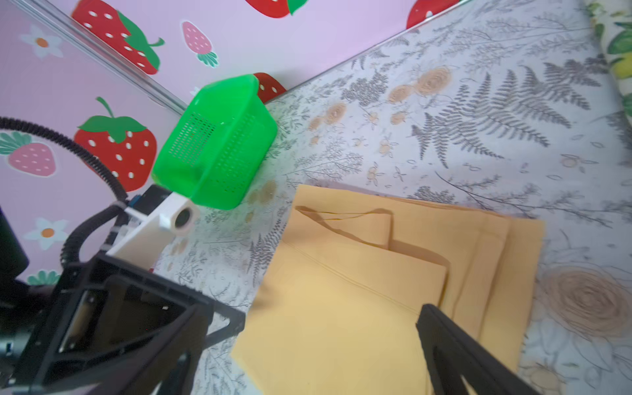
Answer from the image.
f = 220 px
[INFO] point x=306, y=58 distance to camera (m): 0.469
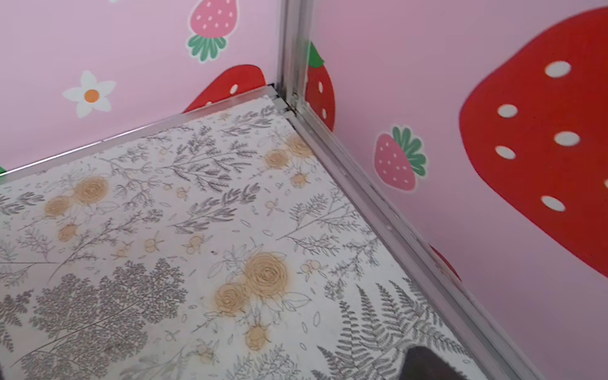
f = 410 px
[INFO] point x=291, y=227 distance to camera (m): 0.450
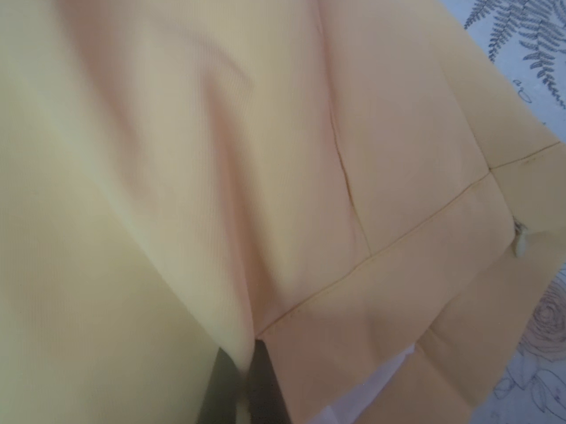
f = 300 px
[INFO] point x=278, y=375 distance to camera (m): 0.135
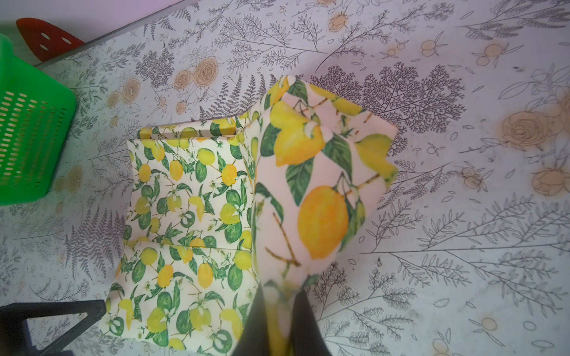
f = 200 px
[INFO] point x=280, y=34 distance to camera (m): 0.245
